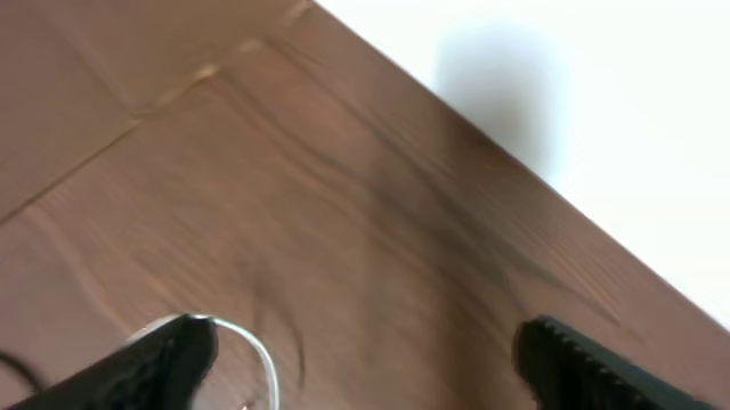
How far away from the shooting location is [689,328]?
0.342 meters

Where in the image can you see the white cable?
[261,353]

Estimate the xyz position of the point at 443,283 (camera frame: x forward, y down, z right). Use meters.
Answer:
(0.334, 0.070, 0.068)

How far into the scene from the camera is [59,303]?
11.64 inches

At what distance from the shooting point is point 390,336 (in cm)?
31.5

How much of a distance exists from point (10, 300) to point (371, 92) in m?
0.363

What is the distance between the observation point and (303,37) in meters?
0.411

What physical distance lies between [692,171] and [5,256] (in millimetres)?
538

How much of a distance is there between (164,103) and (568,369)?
40.0cm

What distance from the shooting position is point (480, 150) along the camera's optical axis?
0.385 m

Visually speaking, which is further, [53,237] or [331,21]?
[331,21]

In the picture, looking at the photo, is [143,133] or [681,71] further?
[143,133]

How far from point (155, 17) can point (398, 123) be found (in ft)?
0.802

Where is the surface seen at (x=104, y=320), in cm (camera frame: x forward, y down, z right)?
(29.5, 9.3, -21.2)

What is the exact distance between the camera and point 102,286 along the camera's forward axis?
0.304 m

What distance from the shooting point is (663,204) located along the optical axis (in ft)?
0.977

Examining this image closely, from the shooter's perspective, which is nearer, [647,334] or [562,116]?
[562,116]

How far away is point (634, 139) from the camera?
0.909ft
